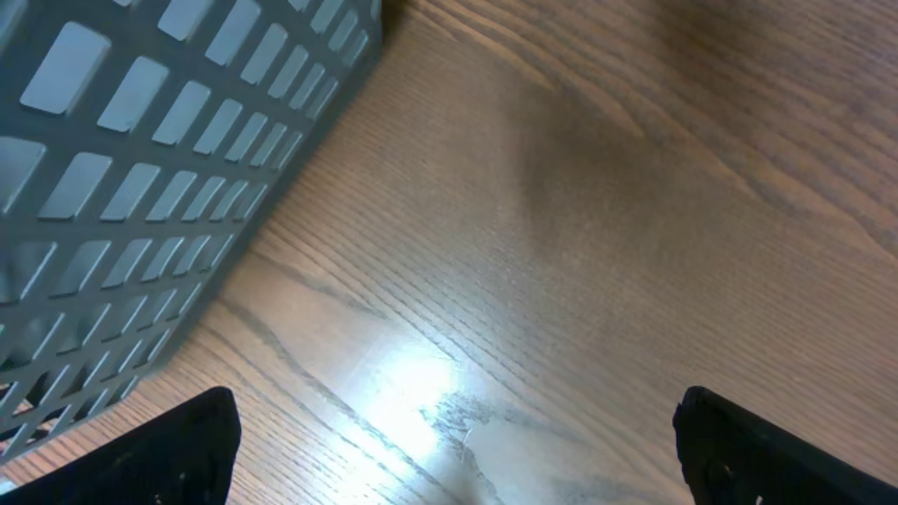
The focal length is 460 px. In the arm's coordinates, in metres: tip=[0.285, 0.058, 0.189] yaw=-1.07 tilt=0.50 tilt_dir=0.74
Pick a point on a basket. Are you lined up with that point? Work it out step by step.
Basket: at (142, 169)
Spot straight below the gripper: (490, 314)
Error right in the picture ≈ -0.126 m
Error up in the picture ≈ 0.067 m
Picture right, in the arm's axes = (cos(yaw), sin(yaw)) = (cos(-1.07), sin(-1.07)) = (0.480, -0.877)
Picture up, in the arm's axes = (-sin(yaw), cos(yaw)) = (0.877, 0.480)
Move = error right · picture right + error up · picture up = -0.126 · (0.480, -0.877) + 0.067 · (0.877, 0.480) = (-0.002, 0.143) m
Goal = tip + move = (0.285, 0.058) + (-0.002, 0.143) = (0.283, 0.201) m
Distance to move = √((-0.002)² + 0.143²) = 0.143 m
Lined up (within 0.02 m)? 0.143 ≥ 0.02, so no
